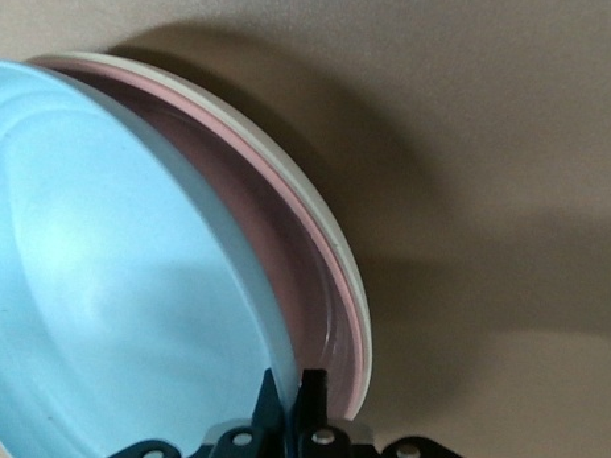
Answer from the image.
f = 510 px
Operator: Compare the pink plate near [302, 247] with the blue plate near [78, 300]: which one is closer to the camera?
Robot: the pink plate
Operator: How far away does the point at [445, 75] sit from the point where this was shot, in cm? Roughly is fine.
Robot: about 14 centimetres
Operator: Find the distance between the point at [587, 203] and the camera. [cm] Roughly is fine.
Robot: about 14 centimetres
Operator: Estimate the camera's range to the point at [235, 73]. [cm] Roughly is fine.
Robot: about 17 centimetres
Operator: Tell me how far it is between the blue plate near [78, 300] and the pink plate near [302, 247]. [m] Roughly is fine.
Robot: about 0.11 metres
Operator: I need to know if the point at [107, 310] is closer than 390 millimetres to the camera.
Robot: yes
